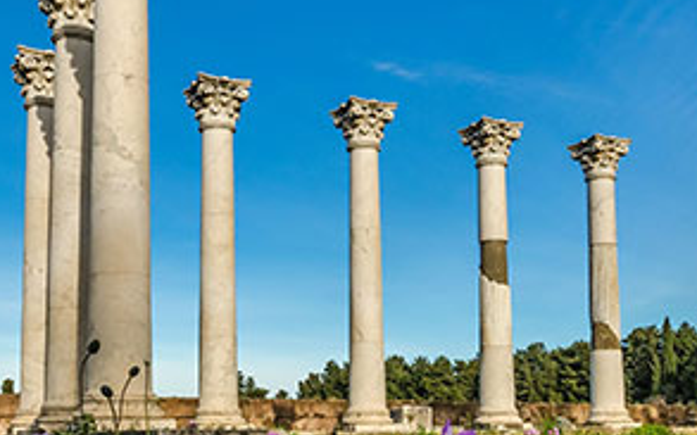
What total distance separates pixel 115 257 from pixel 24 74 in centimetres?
967

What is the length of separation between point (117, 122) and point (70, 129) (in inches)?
140

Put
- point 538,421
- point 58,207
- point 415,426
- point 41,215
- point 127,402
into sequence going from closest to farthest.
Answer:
point 127,402, point 58,207, point 41,215, point 415,426, point 538,421

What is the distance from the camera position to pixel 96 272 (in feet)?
57.4

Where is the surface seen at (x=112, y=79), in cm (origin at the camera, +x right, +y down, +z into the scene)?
(-391, -230, 1768)

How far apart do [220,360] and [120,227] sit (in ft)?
31.5

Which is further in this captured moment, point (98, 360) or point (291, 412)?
point (291, 412)

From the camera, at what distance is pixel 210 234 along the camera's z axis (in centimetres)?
2728

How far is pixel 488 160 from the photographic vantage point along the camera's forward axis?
32.7 meters

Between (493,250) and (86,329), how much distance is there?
55.8 feet

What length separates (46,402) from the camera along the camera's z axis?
62.3ft

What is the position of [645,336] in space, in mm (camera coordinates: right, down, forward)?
(21088, 8421, 75831)

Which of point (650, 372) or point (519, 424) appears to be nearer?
point (519, 424)

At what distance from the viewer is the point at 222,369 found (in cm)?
2654

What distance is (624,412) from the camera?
33.3 m

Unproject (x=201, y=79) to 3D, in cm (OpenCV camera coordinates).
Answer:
(-383, -359, 2763)

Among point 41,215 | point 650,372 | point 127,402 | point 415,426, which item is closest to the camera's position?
point 127,402

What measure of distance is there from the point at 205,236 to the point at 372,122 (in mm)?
6293

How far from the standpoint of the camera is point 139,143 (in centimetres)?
1780

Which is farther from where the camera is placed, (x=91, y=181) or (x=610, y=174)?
(x=610, y=174)

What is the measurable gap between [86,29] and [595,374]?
20011 mm

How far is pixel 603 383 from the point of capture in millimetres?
33310

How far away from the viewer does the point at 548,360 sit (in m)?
75.7
